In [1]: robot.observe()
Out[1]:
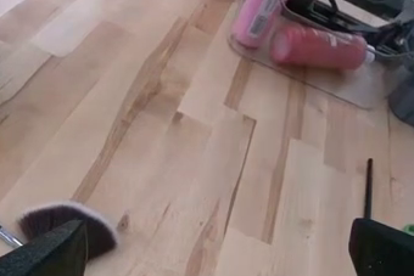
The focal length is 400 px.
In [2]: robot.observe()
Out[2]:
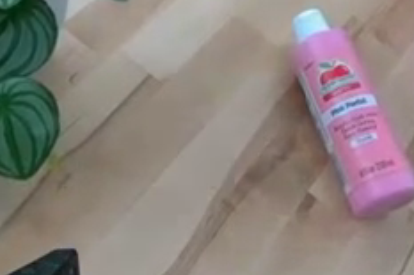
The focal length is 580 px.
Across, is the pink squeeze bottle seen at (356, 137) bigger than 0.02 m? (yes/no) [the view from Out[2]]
yes
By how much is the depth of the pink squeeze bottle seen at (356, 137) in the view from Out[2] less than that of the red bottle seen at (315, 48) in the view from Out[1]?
0.134 m
